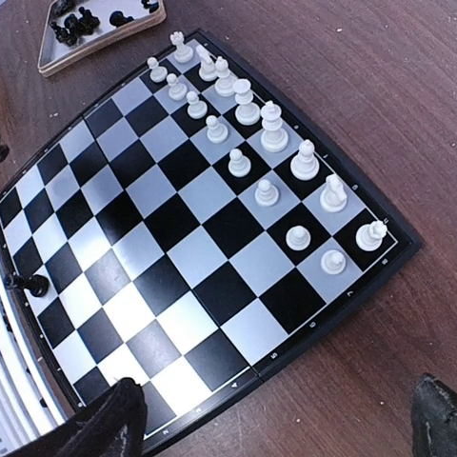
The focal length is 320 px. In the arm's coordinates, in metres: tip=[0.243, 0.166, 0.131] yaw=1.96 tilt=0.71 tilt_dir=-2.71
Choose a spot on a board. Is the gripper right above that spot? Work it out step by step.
Board: at (181, 292)
Going straight down, the gripper lands at: (283, 360)
Error right in the picture ≈ -0.067 m
Error up in the picture ≈ 0.045 m
Picture right, in the arm's axes = (cos(yaw), sin(yaw)) = (cos(1.96), sin(1.96)) = (-0.379, 0.925)
Picture up, in the arm's axes = (-sin(yaw), cos(yaw)) = (-0.925, -0.379)
Move = error right × picture right + error up × picture up = -0.067 × (-0.379, 0.925) + 0.045 × (-0.925, -0.379) = (-0.016, -0.079) m
Target = tip + move = (0.243, 0.166) + (-0.016, -0.079) = (0.227, 0.087) m
Distance to move = √((-0.016)² + (-0.079)²) = 0.081 m
Lined up (within 0.02 m)? 0.081 ≥ 0.02, so no
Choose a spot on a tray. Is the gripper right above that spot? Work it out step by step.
Tray: at (55, 56)
Going straight down, the gripper lands at: (283, 360)
Error right in the picture ≈ -0.275 m
Error up in the picture ≈ 0.326 m
Picture right, in the arm's axes = (cos(yaw), sin(yaw)) = (cos(1.96), sin(1.96)) = (-0.379, 0.925)
Picture up, in the arm's axes = (-sin(yaw), cos(yaw)) = (-0.925, -0.379)
Move = error right × picture right + error up × picture up = -0.275 × (-0.379, 0.925) + 0.326 × (-0.925, -0.379) = (-0.197, -0.378) m
Target = tip + move = (0.243, 0.166) + (-0.197, -0.378) = (0.046, -0.212) m
Distance to move = √((-0.197)² + (-0.378)²) = 0.426 m
Lined up (within 0.02 m)? 0.426 ≥ 0.02, so no
